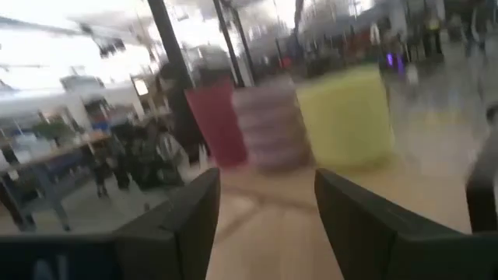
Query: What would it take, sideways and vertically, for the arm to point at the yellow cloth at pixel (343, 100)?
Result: right by 8.0 cm; up by 0.6 cm
